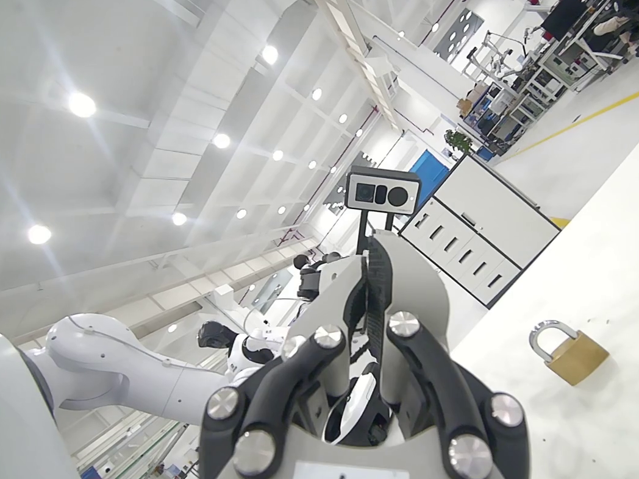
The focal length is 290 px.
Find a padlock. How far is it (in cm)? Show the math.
Location: (574, 361)
Endpoints: (550, 369), (579, 331)
Apparent span = √((579 − 550)² + (369 − 331)²) = 48 px
Real span ≈ 4.3 cm
Distance from the camera = focal length × real span ÷ apparent span = 290 × 4.3 ÷ 48 = 26.0 cm
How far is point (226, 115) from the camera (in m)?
3.846
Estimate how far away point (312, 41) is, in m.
4.191
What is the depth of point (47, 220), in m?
2.771
